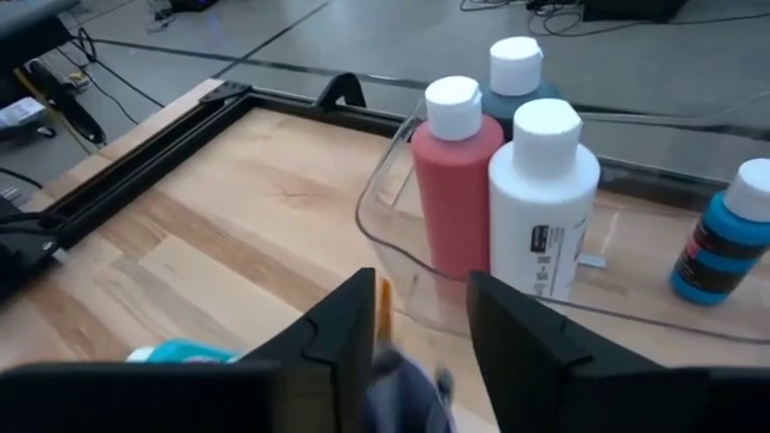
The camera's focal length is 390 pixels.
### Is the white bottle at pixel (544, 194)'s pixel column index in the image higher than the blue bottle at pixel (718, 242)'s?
no

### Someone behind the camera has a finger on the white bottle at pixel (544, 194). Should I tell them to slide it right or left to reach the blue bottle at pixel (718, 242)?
right

